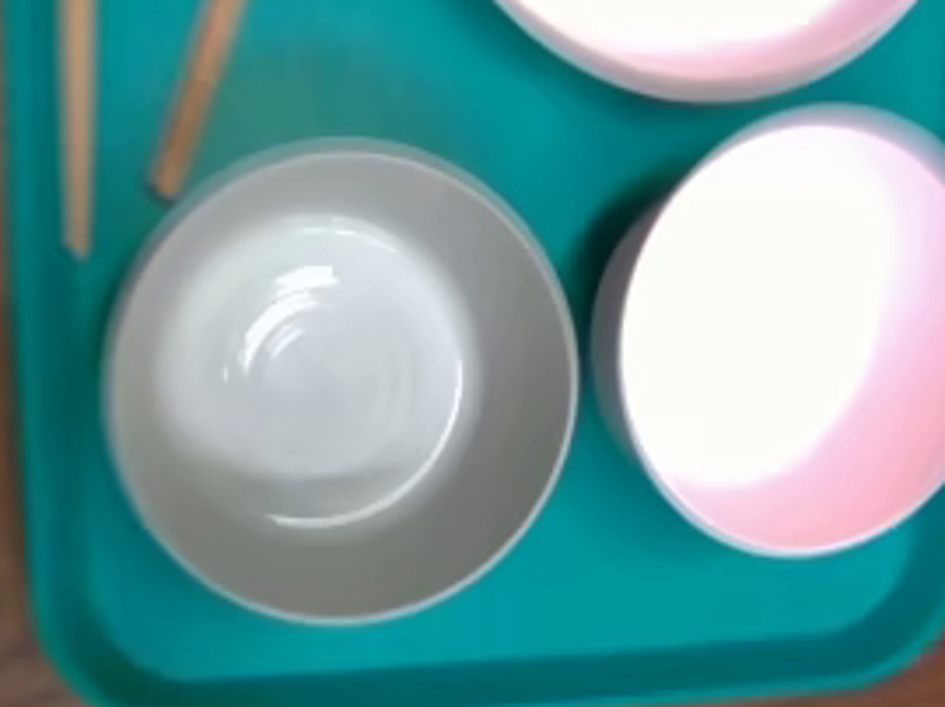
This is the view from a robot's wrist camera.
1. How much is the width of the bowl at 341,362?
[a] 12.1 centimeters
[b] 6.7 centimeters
[a]
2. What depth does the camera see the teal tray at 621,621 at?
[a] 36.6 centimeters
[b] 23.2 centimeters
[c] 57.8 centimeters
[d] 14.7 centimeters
[a]
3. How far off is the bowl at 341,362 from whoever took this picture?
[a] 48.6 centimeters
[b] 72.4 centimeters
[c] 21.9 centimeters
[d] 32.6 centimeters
[d]
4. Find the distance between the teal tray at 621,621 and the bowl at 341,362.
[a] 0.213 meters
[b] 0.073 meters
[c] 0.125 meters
[c]
